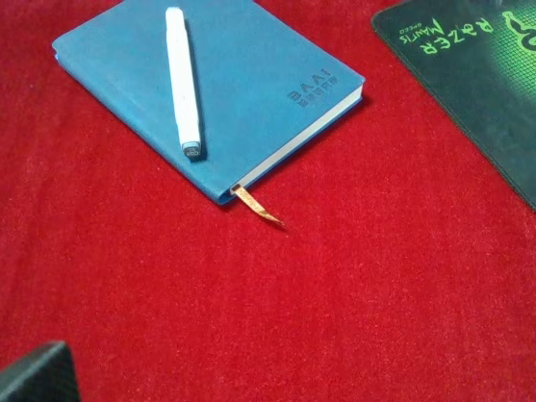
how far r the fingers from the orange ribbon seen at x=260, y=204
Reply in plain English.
0.291 m from the fingertips.

